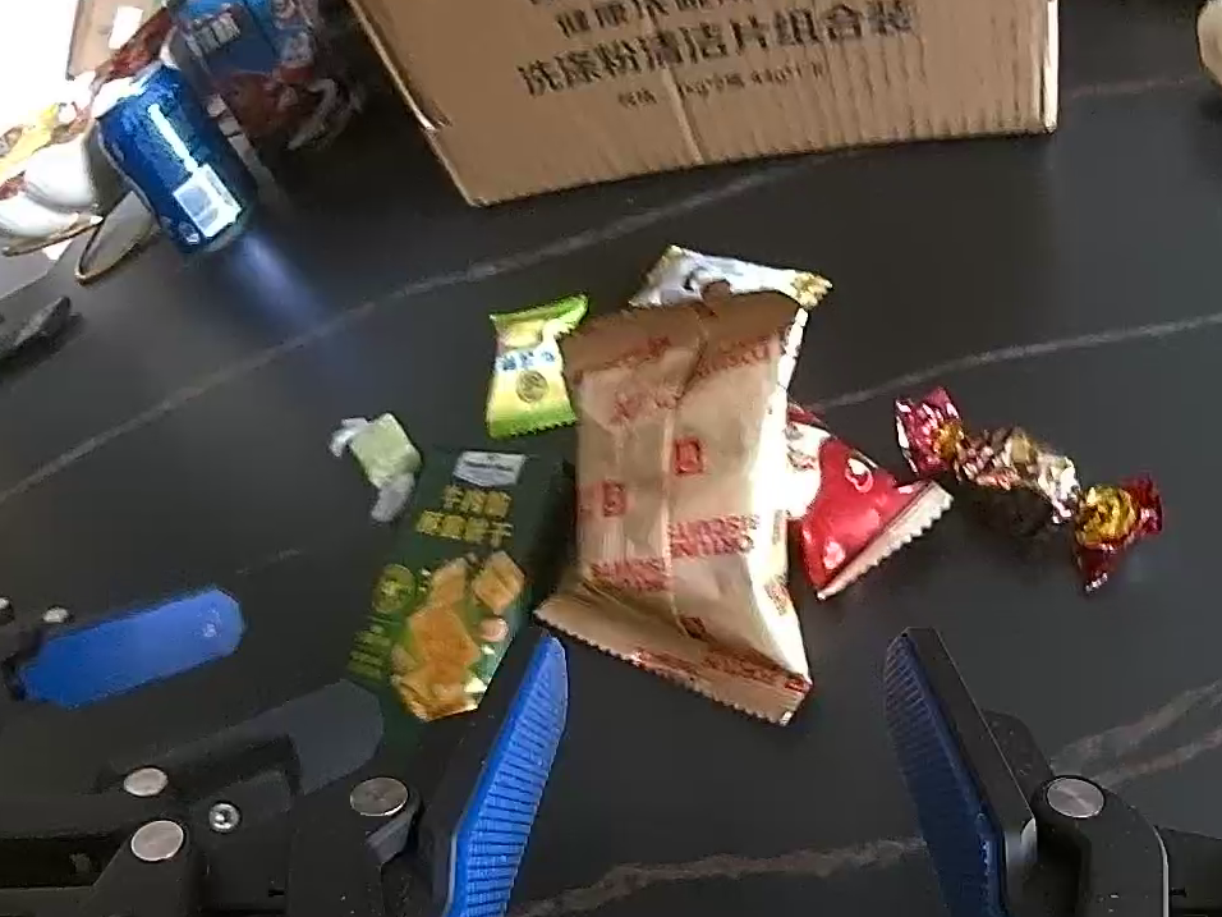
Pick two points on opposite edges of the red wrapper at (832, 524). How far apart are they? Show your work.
Physical span ≈ 2.8 cm
Edge pixels: (806, 574), (868, 461)
Span in pixels = √((868 − 806)² + (574 − 461)²) = 129 px
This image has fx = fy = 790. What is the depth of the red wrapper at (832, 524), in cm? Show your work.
Distance = focal length × physical span / span in pixels = 790 × 2.8 / 129 = 17.1 cm
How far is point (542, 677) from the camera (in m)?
0.107
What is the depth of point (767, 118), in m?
0.257
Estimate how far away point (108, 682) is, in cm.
12.8
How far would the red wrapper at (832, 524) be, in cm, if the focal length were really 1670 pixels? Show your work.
Distance = focal length × physical span / span in pixels = 1670 × 2.8 / 129 = 36.2 cm
